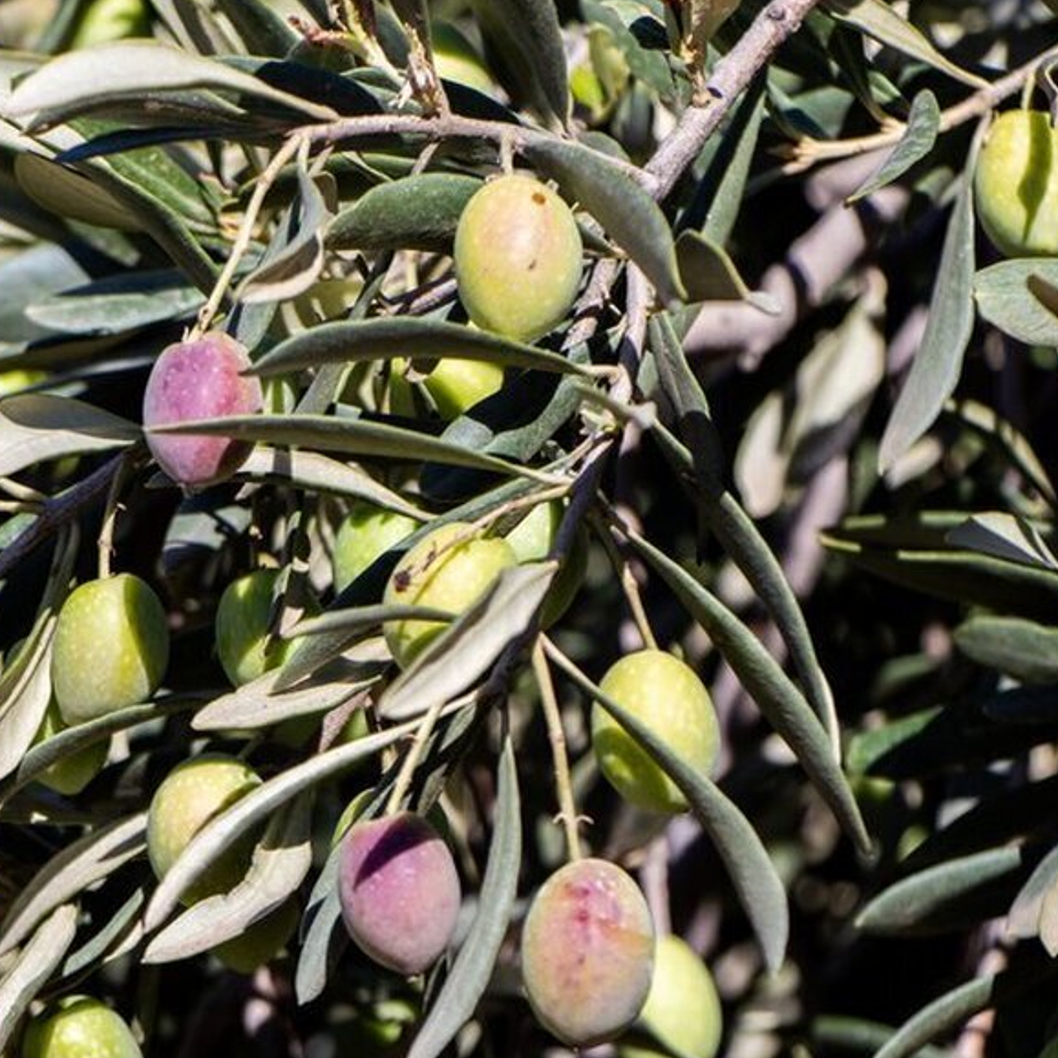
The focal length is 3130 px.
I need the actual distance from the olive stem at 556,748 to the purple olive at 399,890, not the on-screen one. 2.5 centimeters
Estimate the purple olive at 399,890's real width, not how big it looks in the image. 1.4 centimeters
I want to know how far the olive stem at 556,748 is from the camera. 37.2 centimeters
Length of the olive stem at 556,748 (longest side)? 2.6 centimeters
